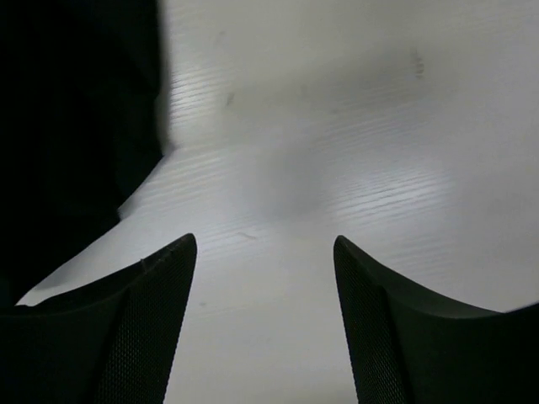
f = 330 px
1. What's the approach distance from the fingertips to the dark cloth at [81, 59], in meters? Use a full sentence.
Counting only the direction the gripper points, the dark cloth at [81, 59] is ahead of the jaw tips by 0.100 meters.
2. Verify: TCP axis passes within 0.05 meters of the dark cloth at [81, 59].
No
